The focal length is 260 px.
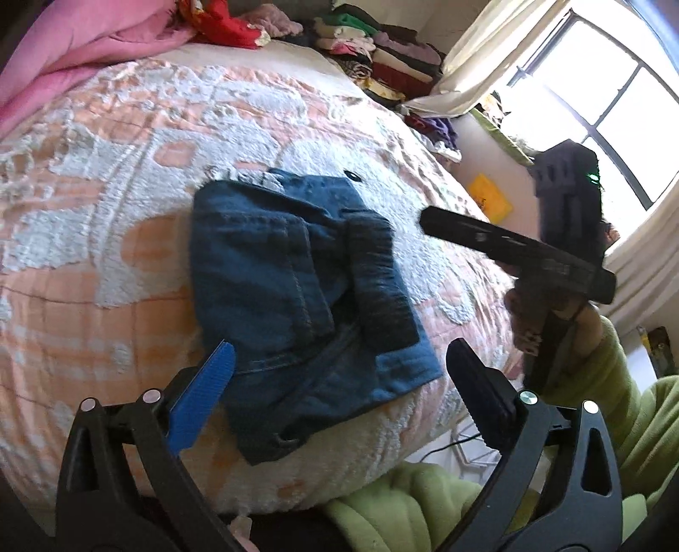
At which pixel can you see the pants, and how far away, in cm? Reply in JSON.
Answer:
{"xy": [297, 293], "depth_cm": 15.9}

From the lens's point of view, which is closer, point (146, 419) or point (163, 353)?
point (146, 419)

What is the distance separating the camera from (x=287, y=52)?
0.836 metres

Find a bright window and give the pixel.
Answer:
[594, 106]

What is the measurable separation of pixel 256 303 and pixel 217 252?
1.85 inches

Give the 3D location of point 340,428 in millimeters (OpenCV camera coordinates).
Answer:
(1, 117, 173)

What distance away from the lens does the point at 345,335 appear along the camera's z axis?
15.9 centimetres

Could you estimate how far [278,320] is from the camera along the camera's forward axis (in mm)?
145

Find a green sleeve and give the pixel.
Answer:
(615, 382)

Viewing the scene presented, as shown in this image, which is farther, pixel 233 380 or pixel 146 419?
pixel 233 380

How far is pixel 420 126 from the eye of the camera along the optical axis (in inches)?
54.24

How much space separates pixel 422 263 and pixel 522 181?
61.08 inches

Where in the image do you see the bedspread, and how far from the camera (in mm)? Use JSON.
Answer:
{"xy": [127, 191], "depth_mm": 174}

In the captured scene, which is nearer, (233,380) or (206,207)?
(233,380)

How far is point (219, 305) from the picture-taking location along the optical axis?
14.3cm

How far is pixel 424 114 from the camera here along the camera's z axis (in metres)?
1.412

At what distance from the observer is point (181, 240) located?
0.180m

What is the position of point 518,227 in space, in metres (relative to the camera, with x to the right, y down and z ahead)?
(1.110, -0.280, 1.331)

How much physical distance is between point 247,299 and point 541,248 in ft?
0.541

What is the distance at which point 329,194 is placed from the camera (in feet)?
0.854

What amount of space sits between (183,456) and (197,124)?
0.349 m
